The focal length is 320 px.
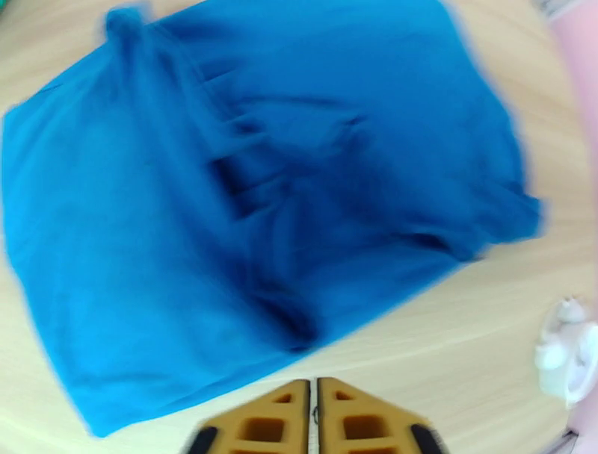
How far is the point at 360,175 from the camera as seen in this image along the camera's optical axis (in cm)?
19.1

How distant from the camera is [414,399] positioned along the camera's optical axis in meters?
0.20

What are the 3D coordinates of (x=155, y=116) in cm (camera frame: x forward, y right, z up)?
(17.0, -9.6, 7.4)

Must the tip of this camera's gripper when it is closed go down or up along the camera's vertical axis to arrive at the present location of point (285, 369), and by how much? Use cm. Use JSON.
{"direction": "down", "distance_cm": 3.3}

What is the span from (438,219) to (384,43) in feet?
0.46

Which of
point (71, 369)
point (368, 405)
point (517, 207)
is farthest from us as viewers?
point (517, 207)

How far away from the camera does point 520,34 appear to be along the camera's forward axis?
24.7 centimetres

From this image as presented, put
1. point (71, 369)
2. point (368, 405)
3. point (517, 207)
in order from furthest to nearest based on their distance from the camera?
1. point (517, 207)
2. point (71, 369)
3. point (368, 405)

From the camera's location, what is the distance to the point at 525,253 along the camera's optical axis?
0.22m

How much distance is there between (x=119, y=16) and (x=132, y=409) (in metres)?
0.29

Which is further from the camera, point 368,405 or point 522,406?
point 522,406

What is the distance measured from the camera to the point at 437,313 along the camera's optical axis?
0.20 metres

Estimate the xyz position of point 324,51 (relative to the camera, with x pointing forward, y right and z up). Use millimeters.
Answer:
(193, 11, 129)

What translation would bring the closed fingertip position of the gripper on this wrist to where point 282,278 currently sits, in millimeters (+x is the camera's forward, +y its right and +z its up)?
(89, -17, 24)

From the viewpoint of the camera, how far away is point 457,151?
0.21 m

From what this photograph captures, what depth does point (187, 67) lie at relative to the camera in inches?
6.80

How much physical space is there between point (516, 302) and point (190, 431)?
271mm

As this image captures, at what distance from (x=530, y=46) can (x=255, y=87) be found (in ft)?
1.13

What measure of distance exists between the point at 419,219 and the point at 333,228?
59mm

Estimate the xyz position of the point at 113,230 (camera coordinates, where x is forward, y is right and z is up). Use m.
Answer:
(0.162, -0.117, 0.003)

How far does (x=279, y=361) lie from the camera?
177mm

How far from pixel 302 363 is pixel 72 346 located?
0.16 meters

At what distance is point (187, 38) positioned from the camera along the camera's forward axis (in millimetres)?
175

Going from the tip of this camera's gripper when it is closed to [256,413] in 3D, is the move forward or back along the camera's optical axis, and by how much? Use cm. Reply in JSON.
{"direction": "back", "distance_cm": 2.2}

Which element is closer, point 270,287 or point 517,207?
point 270,287

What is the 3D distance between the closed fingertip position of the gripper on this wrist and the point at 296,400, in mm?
17

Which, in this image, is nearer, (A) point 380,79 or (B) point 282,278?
(B) point 282,278
